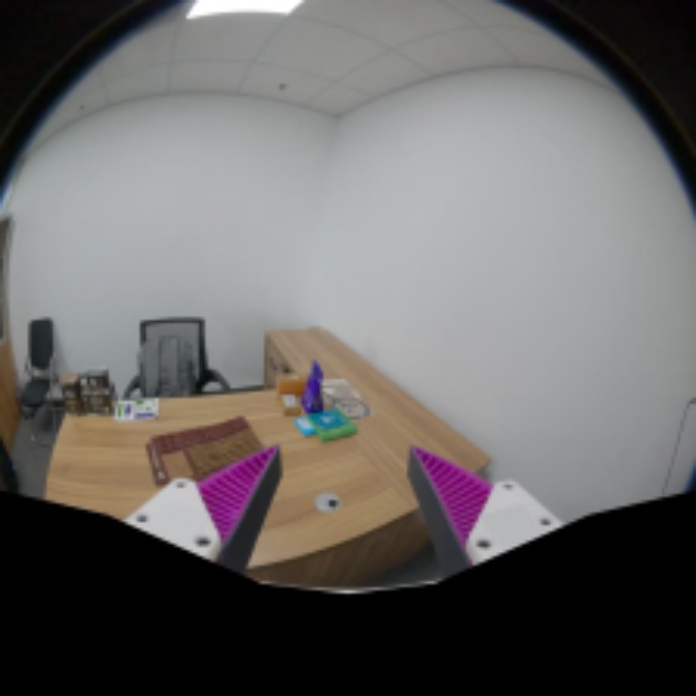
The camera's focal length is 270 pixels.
The z-distance from the camera to the dark purple towel located at <194, 455> is 26.0 inches.
The range from the camera to the spot at <380, 430> is 39.6 inches.
From the lens, the spot at <203, 209> is about 62.2 inches away.
The depth of the black office chair located at <203, 352> minus the depth of the blue bottle located at <312, 389> comes out to 16.1 inches.
The vector from the black office chair located at <203, 352> to the dark purple towel located at <194, 455> has a length of 35.3 inches.
As far as I can tell, the spot at <299, 414> is 39.6 inches from the camera.
